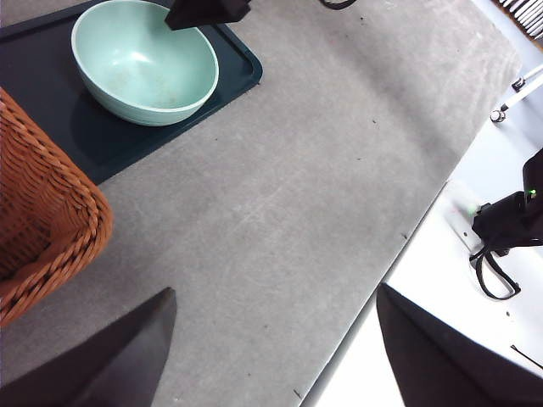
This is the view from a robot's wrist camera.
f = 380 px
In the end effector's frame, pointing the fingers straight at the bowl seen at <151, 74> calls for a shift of 129 mm left and 57 mm up.
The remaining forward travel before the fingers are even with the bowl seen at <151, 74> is 308 mm.
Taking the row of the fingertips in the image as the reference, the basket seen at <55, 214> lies above it.
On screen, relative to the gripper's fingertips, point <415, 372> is lower.
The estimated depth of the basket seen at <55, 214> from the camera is 274 mm.
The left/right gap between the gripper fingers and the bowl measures 129 mm left.
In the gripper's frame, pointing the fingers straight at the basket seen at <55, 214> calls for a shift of 158 mm left and 31 mm down.
